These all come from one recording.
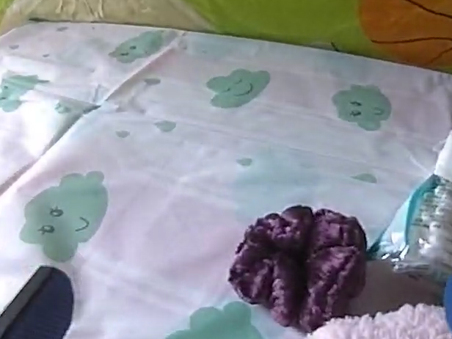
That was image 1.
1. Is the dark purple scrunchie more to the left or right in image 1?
right
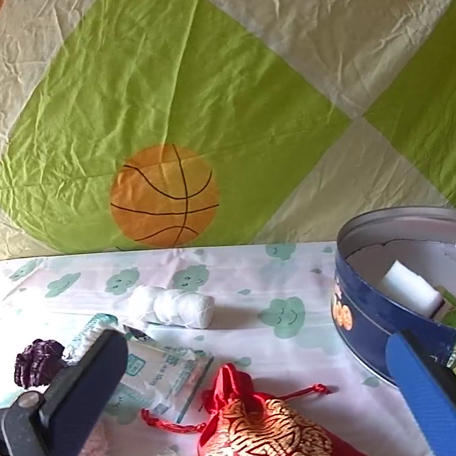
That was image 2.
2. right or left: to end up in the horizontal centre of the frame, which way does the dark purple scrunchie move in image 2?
right
